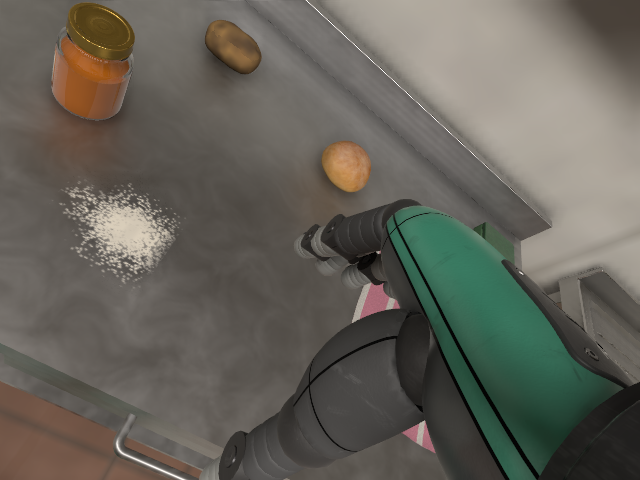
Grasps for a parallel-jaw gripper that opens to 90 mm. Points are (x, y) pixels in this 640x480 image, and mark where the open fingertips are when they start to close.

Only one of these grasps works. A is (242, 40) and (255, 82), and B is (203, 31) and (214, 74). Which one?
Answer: A

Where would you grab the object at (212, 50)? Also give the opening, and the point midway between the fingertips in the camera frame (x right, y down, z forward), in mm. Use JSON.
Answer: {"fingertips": [[229, 73], [263, 58]], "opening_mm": 89, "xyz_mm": [-114, -272, 630]}

